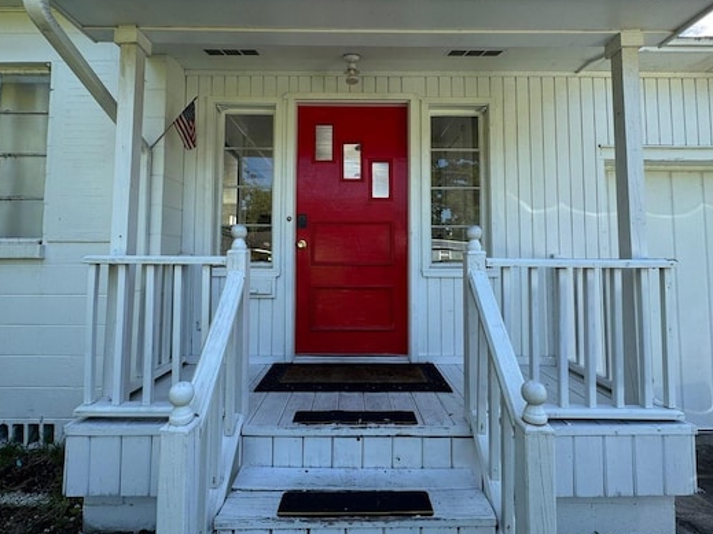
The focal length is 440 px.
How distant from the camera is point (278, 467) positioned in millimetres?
1981

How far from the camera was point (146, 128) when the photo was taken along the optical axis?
9.10 ft

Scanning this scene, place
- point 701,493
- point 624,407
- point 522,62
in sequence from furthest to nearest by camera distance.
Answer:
point 522,62 > point 701,493 > point 624,407

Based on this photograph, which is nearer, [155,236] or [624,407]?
[624,407]

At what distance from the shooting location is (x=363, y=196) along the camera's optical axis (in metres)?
3.16

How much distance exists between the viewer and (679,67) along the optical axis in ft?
9.99

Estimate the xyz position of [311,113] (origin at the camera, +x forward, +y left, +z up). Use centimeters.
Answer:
(315, 33, 112)

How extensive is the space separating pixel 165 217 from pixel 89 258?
0.89m

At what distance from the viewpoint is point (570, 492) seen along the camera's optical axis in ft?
6.52

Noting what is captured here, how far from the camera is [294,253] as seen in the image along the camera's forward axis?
123 inches

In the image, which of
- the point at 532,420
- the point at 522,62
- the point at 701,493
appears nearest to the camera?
the point at 532,420

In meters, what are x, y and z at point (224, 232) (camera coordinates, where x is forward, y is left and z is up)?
(3.23, 0.97, 0.26)

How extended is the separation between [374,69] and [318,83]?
1.34ft

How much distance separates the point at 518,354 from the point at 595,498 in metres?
1.11

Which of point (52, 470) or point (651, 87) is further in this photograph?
point (651, 87)

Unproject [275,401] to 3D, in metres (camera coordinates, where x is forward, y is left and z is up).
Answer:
(2.32, 0.42, -0.69)

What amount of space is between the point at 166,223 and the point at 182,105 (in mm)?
876

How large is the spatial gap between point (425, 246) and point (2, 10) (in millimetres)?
3179

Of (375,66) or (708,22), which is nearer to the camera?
(708,22)

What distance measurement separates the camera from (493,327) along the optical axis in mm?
1735

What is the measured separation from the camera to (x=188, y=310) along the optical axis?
3031 millimetres

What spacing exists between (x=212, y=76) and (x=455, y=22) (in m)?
1.82

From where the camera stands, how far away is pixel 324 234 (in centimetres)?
315
